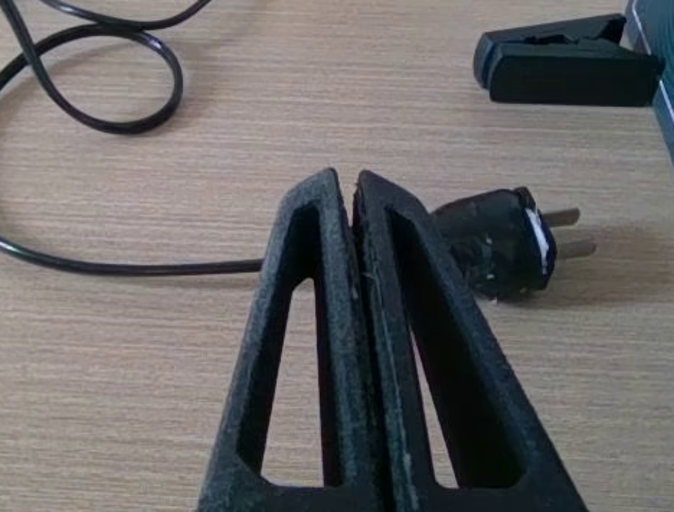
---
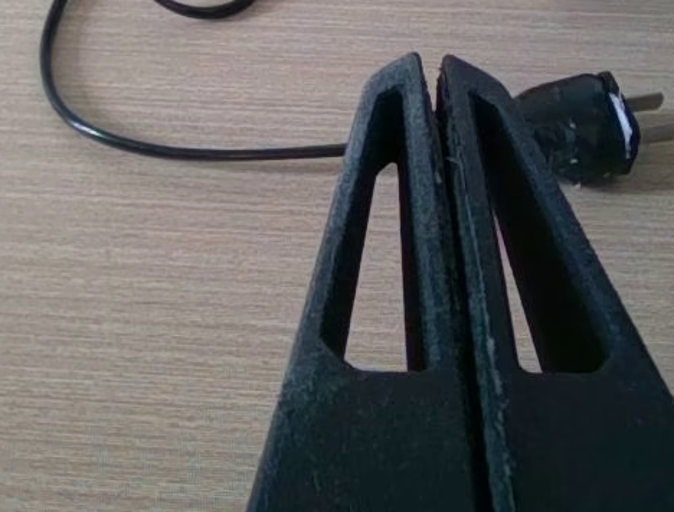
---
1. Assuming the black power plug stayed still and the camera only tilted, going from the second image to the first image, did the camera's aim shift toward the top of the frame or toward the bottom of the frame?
Toward the top of the frame
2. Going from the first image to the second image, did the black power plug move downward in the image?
No
